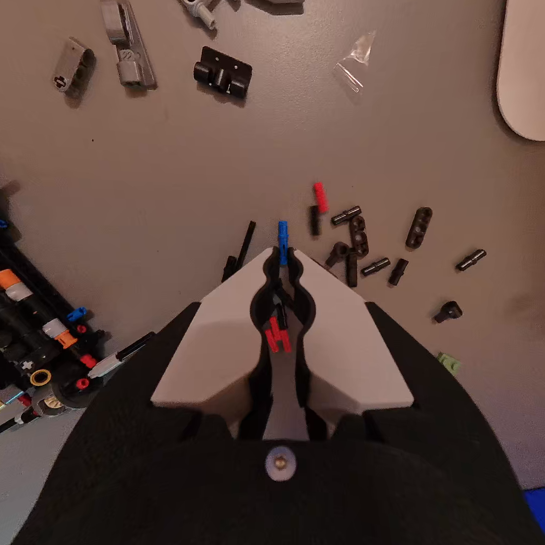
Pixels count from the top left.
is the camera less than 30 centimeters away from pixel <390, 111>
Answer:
yes
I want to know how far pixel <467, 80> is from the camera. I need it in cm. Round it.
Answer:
13 centimeters
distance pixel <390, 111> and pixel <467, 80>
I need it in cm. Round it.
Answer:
4 centimeters
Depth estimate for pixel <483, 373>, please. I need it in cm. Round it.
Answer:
18 centimeters
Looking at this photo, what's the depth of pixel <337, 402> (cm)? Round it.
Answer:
7 centimeters
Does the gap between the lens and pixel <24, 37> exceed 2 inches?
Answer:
yes
